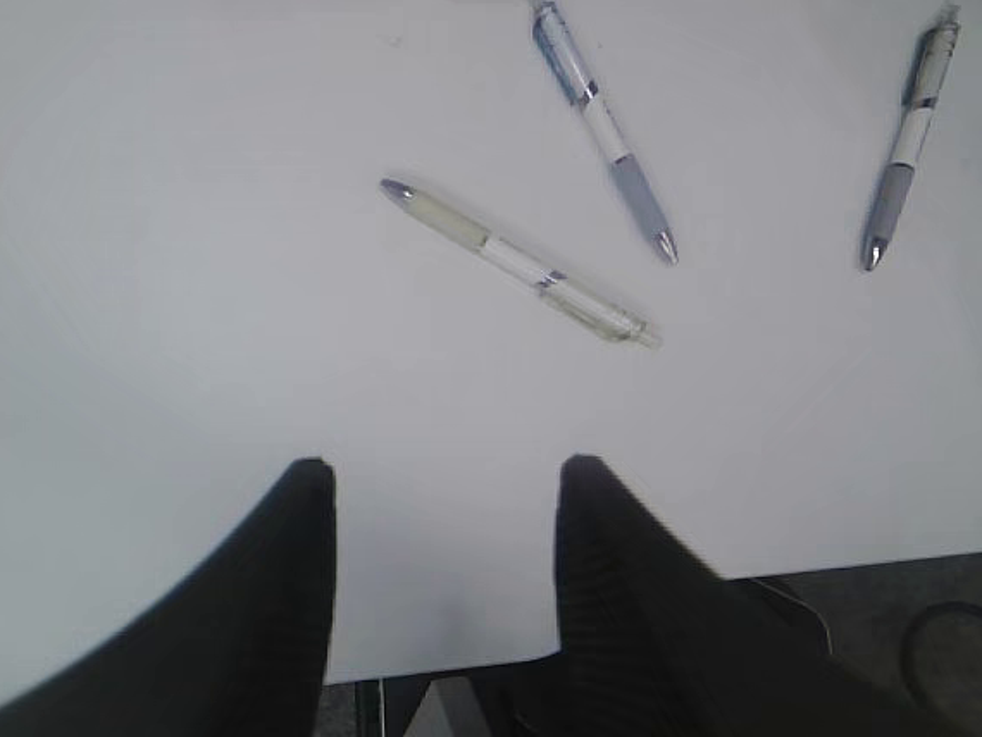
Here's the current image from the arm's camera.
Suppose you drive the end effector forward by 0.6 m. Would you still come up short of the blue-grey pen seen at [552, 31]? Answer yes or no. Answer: no
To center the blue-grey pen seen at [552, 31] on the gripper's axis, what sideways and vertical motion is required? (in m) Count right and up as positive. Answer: +0.053, +0.045
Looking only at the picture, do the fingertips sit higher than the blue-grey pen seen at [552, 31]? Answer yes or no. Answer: no
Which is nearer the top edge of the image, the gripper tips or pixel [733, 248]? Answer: pixel [733, 248]
